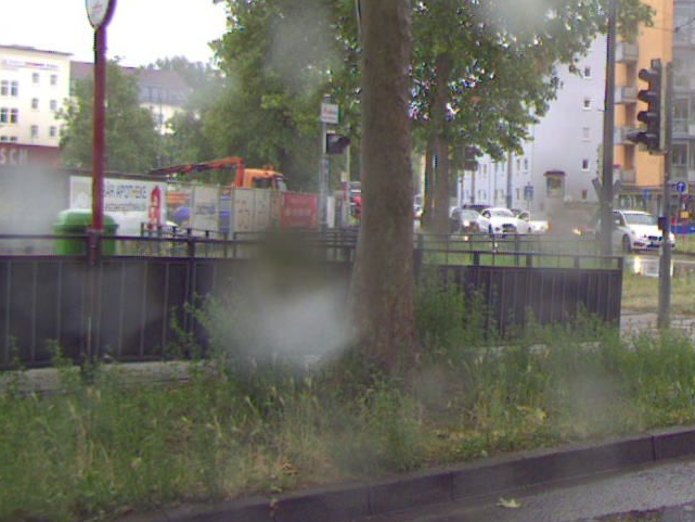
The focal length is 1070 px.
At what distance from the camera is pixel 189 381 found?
23.1 ft

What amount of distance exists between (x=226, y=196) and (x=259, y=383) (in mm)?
26813

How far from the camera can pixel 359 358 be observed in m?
6.98

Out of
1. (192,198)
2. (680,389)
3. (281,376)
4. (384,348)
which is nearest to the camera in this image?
(281,376)

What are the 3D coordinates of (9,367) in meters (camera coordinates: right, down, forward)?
(-2.17, 0.66, 7.48)

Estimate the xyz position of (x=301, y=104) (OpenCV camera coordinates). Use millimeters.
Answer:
(-1721, -6081, 43900)

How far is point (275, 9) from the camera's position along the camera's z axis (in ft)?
92.8

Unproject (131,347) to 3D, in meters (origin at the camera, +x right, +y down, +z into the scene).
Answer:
(-1.47, 0.58, 7.90)

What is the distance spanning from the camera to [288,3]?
29.5 metres

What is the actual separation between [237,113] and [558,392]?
173 feet

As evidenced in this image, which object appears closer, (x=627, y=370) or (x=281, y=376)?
(x=281, y=376)

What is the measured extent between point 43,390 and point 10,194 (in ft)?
43.9

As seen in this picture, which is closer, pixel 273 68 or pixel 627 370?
pixel 627 370

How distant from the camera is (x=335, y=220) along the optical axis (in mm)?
7043

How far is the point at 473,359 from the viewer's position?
24.9 feet

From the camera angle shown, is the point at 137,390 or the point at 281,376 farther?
the point at 137,390

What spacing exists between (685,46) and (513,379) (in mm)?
61738

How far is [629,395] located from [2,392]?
4.11 metres

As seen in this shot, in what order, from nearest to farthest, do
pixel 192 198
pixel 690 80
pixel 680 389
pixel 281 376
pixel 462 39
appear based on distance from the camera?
1. pixel 281 376
2. pixel 680 389
3. pixel 192 198
4. pixel 462 39
5. pixel 690 80

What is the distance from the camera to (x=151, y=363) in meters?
7.37

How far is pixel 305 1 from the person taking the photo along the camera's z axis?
1084 inches

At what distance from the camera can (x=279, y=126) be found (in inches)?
2223

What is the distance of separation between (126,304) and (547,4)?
2487 cm
